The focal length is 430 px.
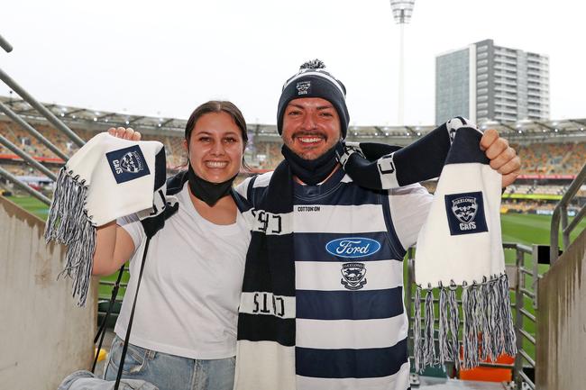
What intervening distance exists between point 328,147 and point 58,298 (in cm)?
183

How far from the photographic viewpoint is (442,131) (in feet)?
4.54

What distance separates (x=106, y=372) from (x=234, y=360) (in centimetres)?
41

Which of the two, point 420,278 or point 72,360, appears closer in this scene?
point 420,278

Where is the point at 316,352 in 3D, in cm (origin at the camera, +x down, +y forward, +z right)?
(56, 152, 8)

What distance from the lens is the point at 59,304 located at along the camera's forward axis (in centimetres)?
244

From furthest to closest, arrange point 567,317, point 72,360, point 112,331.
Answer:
point 112,331 > point 72,360 > point 567,317

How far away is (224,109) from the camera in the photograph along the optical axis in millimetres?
1584

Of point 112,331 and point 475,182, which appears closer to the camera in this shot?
point 475,182

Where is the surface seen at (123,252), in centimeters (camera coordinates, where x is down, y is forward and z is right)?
(20, 149, -59)

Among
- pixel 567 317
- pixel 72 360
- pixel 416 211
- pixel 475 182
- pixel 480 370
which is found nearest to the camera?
pixel 475 182

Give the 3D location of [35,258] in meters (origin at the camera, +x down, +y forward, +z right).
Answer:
(0.33, 2.23, -1.34)

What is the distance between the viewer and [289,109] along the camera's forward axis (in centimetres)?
171

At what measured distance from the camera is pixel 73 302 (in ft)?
8.36

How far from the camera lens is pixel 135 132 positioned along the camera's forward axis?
1.52 meters

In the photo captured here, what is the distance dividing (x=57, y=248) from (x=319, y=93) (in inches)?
67.7

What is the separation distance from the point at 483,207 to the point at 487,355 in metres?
0.45

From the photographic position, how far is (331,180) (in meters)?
1.66

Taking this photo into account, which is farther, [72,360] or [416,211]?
[72,360]

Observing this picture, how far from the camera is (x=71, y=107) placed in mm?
26281

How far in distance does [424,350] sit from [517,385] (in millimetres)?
2190

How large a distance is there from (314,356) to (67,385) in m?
0.78

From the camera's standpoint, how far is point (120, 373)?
49.7 inches
